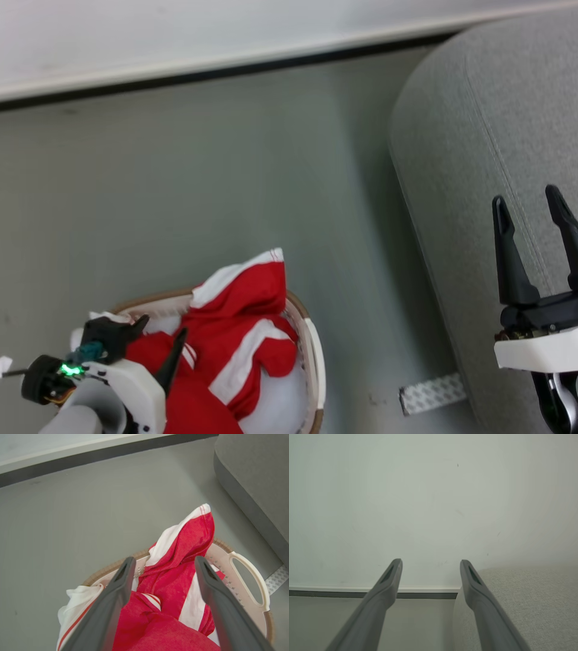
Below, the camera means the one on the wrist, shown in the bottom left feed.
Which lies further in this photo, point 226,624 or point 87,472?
point 87,472

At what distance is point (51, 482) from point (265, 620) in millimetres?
666

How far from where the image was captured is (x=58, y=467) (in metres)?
0.508

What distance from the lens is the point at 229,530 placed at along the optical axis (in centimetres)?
46.2

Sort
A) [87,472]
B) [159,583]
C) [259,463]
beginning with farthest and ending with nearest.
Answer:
[87,472] > [259,463] > [159,583]

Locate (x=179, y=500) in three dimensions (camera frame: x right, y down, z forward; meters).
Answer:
(0.122, -0.147, 0.505)

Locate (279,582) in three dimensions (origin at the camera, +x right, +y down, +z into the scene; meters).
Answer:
(0.415, 0.123, 0.391)

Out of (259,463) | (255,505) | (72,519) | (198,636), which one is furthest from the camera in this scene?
(72,519)

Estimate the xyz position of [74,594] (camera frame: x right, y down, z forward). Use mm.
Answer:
(-103, 78, 225)

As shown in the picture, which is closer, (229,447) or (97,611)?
(97,611)

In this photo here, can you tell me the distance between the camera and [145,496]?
0.504m

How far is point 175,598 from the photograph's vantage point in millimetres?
260

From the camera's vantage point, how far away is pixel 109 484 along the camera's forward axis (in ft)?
1.695

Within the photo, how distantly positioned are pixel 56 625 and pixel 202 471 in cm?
68.3

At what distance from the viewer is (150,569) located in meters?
0.279

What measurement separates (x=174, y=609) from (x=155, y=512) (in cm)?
31.4

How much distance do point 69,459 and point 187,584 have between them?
0.522 m

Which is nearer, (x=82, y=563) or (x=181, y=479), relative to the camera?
(x=82, y=563)

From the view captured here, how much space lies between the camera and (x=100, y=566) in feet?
1.304

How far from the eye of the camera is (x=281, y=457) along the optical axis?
0.280 meters

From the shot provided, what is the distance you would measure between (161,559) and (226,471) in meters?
0.372

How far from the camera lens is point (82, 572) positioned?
1.282ft

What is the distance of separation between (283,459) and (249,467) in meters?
0.083
